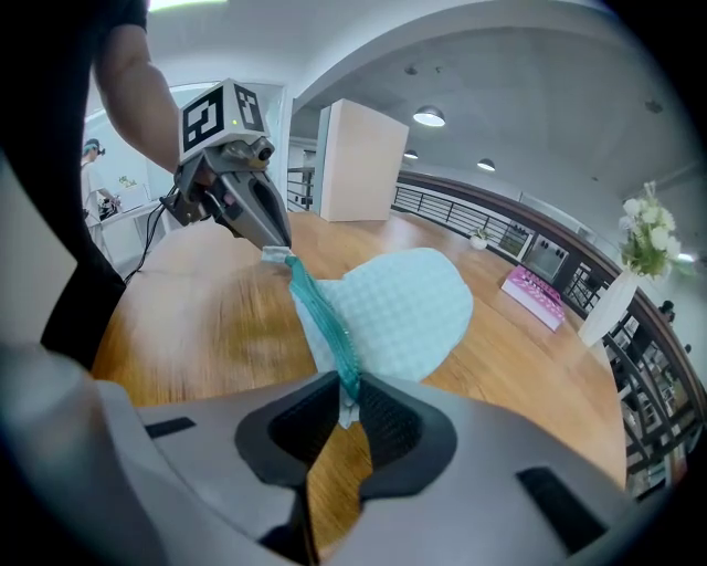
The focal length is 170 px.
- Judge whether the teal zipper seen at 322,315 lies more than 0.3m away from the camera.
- no
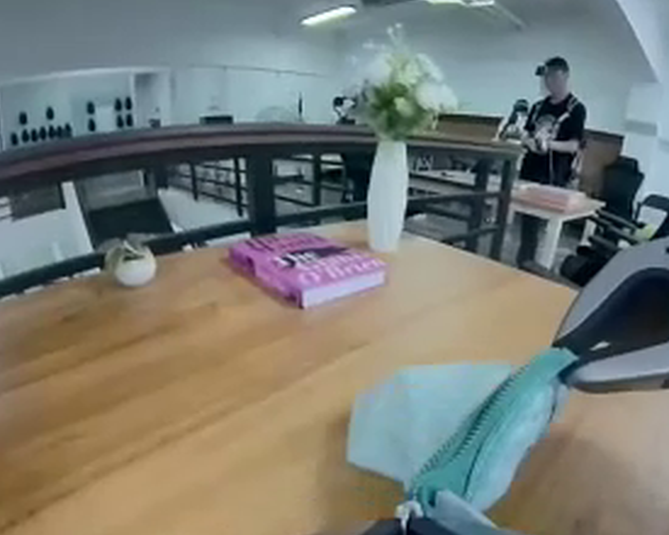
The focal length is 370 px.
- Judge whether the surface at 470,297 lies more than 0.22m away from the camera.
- yes
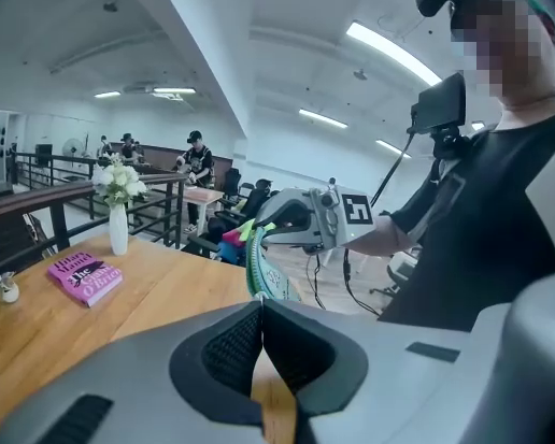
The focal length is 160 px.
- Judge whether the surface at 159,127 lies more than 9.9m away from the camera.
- no
